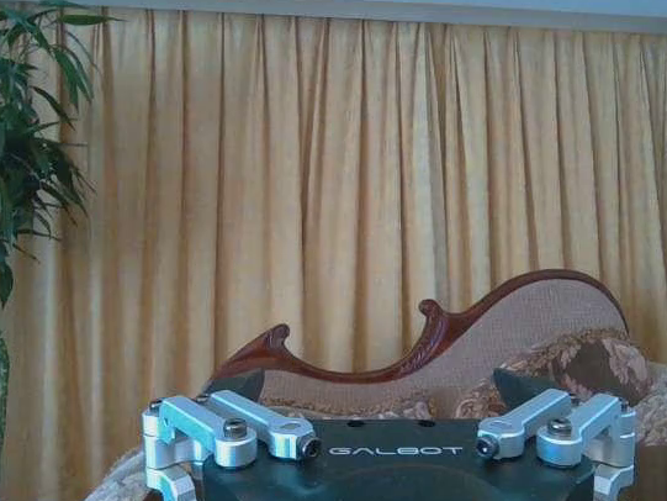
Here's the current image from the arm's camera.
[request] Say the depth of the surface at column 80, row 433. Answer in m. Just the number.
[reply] 2.185
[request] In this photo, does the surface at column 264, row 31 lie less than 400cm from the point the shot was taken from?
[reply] yes
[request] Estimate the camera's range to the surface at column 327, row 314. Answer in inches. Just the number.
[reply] 91.8
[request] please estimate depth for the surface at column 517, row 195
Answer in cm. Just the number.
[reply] 247.0
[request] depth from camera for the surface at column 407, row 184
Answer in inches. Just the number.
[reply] 93.9
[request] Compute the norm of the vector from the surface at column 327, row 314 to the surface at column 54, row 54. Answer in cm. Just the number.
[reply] 151.7
